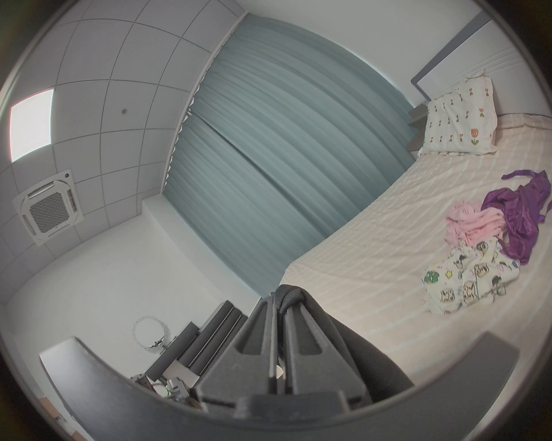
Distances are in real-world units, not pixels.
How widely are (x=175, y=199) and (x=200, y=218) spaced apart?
2.360ft

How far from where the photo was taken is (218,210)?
84.68 inches

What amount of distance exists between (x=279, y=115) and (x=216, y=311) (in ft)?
9.17

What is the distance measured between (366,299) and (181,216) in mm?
3023

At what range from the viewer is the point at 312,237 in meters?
1.74

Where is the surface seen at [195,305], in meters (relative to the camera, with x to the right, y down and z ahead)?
(-1.324, 1.411, 2.086)

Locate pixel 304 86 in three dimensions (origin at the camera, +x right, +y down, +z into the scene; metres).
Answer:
(0.291, -1.331, 1.145)

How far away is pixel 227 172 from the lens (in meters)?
1.85

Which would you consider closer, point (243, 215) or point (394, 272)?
point (394, 272)

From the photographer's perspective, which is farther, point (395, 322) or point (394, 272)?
point (394, 272)

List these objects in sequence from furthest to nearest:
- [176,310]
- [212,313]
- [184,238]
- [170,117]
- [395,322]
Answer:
[184,238] > [212,313] > [176,310] > [170,117] > [395,322]

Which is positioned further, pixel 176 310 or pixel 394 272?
pixel 176 310

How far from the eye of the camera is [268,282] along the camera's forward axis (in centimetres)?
238.1

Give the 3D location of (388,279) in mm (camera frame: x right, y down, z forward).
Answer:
(429, 224, 459)

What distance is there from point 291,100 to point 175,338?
309.4 cm

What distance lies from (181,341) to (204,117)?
2.97 metres

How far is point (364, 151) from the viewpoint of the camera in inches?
47.80

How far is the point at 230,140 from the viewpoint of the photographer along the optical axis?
5.439 feet

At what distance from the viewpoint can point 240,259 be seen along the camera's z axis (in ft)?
7.84

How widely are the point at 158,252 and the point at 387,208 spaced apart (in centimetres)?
320.2

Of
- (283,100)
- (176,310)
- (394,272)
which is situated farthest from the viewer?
(176,310)

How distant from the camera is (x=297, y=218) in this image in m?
1.73

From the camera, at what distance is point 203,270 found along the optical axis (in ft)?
7.41
